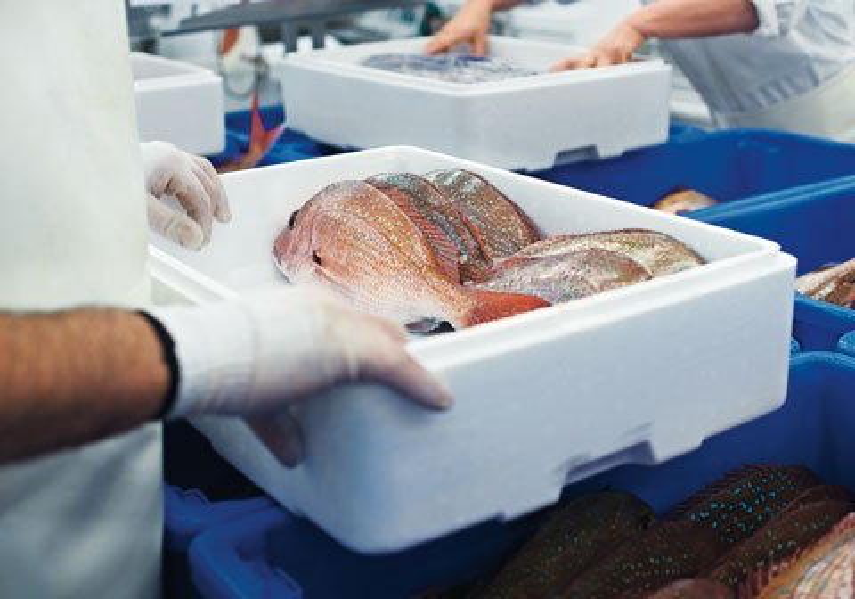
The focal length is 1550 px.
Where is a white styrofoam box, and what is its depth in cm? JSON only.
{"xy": [504, 366], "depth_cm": 133.9}
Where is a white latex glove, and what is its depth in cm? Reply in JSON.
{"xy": [284, 359], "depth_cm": 129.7}
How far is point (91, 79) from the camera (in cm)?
141.1
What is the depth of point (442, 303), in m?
1.609
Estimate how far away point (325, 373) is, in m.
1.291
